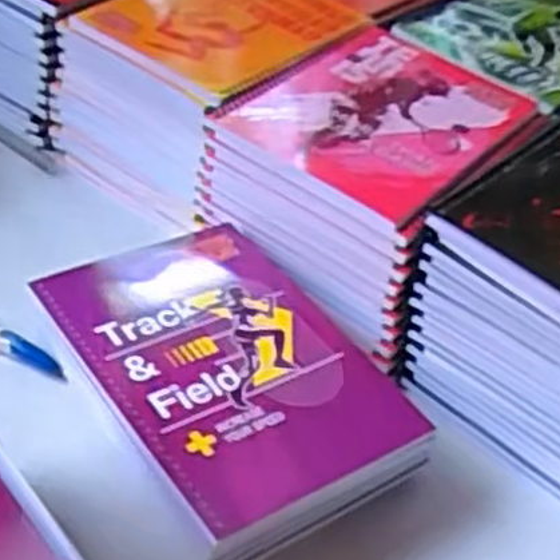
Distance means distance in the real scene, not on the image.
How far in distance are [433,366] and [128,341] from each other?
0.193 m

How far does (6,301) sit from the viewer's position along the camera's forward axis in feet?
1.881

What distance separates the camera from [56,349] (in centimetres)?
54.8

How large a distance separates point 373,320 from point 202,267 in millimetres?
111

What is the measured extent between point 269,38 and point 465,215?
0.234 m

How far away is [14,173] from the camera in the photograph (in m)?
0.694

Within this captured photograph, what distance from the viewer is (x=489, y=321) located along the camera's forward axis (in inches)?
21.23

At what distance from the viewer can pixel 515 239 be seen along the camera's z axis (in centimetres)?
53.7

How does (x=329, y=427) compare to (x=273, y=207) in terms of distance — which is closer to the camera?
(x=329, y=427)

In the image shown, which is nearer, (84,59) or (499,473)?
(499,473)

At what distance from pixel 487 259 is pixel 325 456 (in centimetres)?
15.1

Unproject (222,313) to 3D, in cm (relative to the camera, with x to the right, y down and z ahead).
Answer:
(-3.4, 1.9, 53.5)

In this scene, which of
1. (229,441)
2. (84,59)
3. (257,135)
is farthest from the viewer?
(84,59)

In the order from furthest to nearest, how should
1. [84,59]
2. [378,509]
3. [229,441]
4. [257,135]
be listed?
[84,59] > [257,135] > [378,509] > [229,441]

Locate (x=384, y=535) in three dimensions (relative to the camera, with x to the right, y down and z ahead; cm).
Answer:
(5.8, 14.2, 52.2)

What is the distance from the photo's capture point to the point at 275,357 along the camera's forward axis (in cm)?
51.5

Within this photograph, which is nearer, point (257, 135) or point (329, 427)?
point (329, 427)

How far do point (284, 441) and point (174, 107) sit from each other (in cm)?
25.8

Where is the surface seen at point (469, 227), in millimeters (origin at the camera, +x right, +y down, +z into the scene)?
(108, -30, 537)

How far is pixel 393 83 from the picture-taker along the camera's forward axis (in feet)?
2.157

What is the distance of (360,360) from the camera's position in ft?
1.731

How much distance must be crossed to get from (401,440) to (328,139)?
206mm

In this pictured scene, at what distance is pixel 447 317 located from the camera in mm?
555
